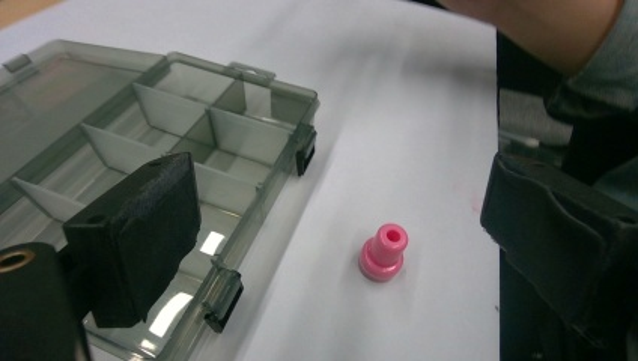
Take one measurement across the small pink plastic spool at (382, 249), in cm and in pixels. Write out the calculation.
Actual size: about 2.6 cm
Opposite edges: (371, 239), (401, 267)
Size in the image = sqrt((401 - 371)^2 + (267 - 239)^2) = 41 px
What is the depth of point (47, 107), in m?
0.268
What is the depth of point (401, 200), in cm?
24.3
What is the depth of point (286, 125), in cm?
27.4
